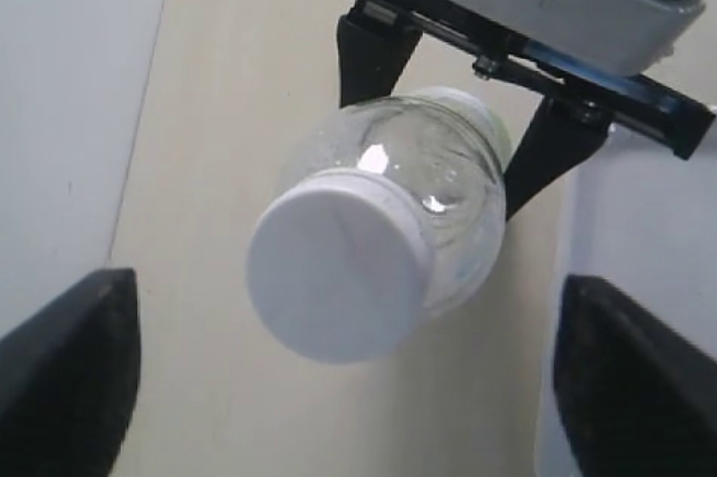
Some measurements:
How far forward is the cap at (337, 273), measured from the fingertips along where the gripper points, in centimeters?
2.8 centimeters.
